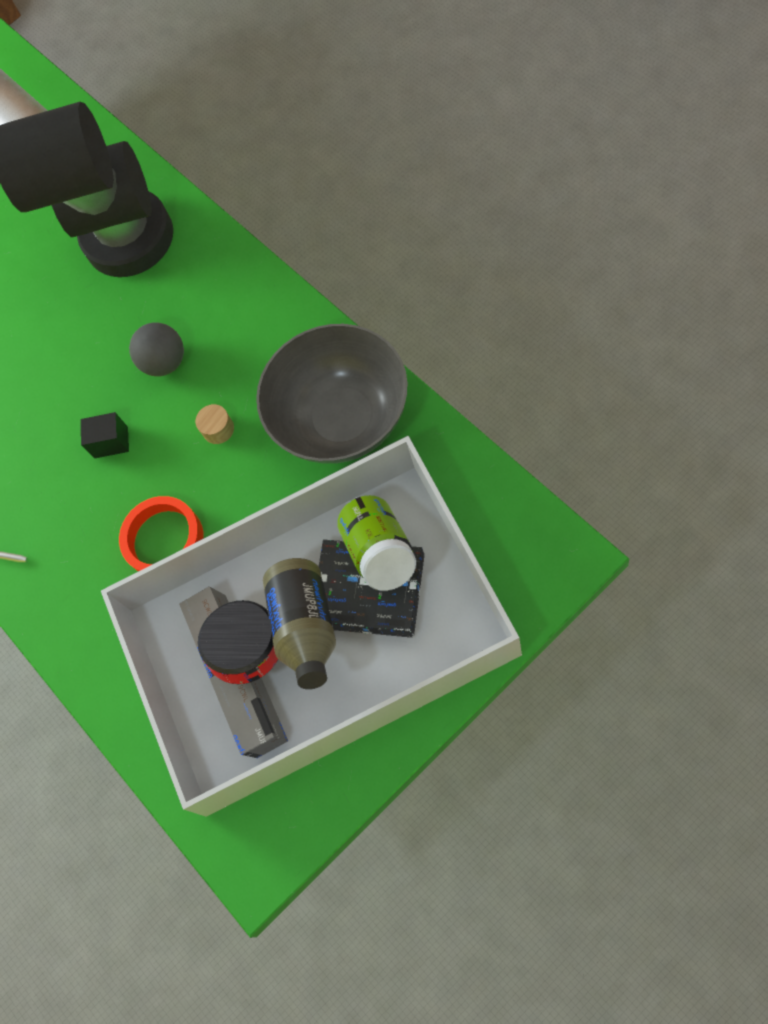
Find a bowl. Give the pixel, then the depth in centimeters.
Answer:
(332, 393), 129.3 centimeters

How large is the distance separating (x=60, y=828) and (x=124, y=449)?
33.88 inches

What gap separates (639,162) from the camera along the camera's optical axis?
2.156 meters

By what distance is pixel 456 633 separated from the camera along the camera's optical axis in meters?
1.160

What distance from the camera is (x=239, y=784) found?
107.9 centimetres

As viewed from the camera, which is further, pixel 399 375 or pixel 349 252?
pixel 349 252

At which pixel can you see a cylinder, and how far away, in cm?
(214, 424), 127.5 cm

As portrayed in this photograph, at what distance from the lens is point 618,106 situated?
2.215 meters

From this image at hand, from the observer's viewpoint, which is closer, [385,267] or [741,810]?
[741,810]

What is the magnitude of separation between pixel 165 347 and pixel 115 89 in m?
1.444

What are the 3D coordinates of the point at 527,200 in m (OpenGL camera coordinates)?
(0.293, 0.637, -2.165)

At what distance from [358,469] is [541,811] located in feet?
2.679

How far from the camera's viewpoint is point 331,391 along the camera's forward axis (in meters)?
1.294

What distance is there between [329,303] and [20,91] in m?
0.428

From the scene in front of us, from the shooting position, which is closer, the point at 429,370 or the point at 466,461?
the point at 466,461

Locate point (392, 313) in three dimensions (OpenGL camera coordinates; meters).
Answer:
(0.017, 0.397, -2.117)

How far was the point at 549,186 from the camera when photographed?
216.9 centimetres

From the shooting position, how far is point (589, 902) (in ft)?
5.467

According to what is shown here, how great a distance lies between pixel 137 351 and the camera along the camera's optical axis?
129.3 centimetres
